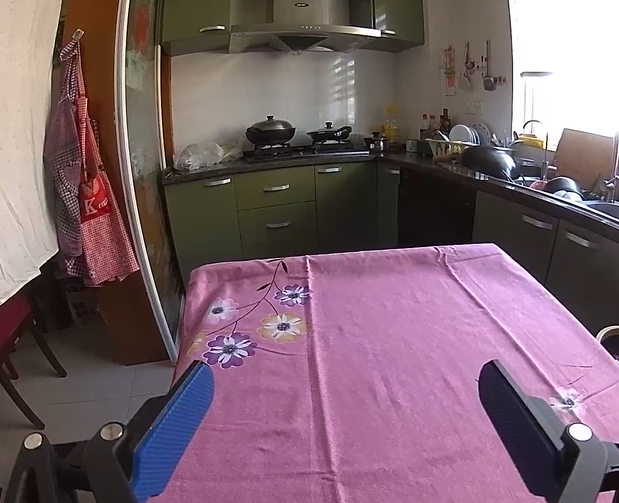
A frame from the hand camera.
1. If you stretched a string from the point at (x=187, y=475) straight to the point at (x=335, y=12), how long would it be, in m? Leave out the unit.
2.66
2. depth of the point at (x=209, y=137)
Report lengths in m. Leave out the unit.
2.06
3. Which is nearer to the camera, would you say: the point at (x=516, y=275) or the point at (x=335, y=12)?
point at (x=516, y=275)
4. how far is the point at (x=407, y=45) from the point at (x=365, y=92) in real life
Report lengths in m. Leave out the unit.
0.49
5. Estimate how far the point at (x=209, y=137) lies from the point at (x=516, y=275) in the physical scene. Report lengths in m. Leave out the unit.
2.07
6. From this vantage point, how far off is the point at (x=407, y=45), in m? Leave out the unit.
1.95
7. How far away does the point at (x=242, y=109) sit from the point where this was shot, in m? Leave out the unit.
2.06
